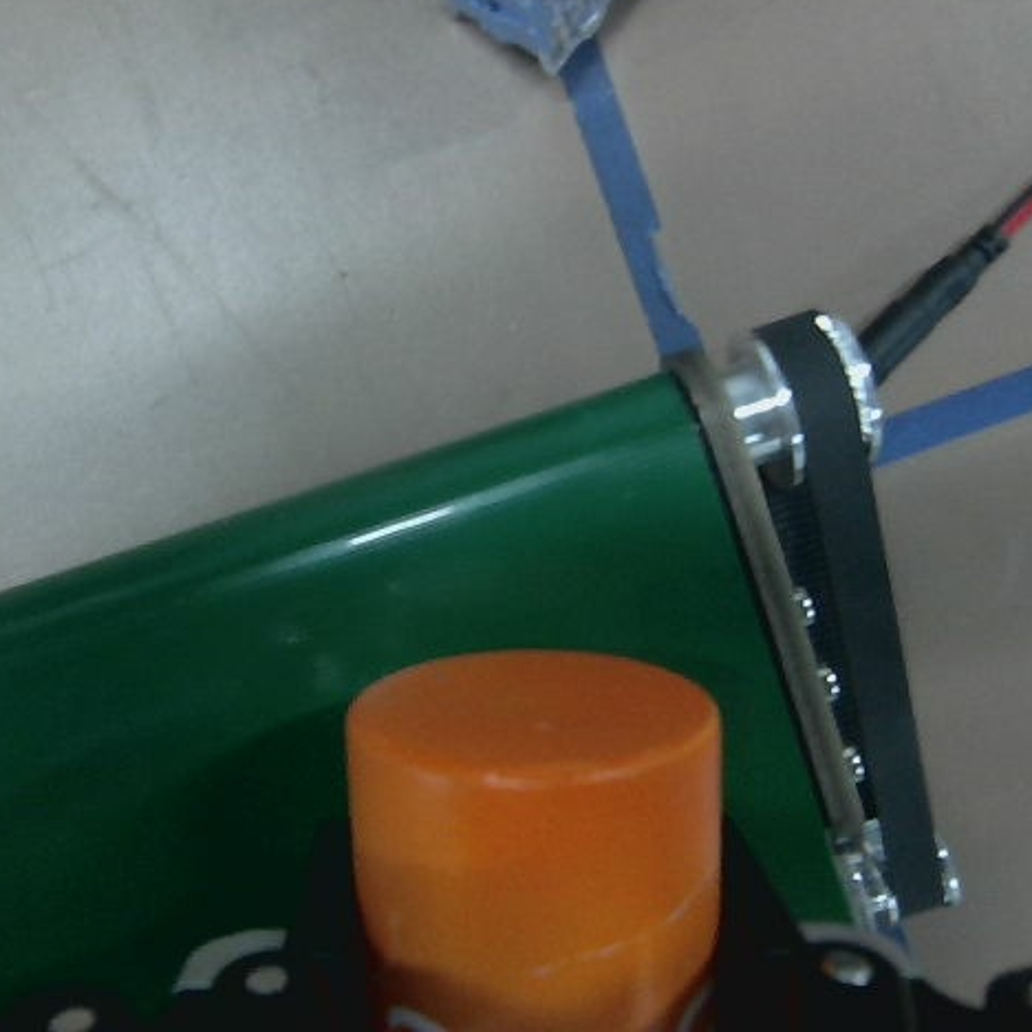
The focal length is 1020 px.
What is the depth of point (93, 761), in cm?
16.4
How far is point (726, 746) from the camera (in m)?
0.165
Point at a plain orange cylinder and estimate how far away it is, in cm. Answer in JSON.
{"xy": [536, 788], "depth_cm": 10.8}
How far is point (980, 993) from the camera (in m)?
0.246
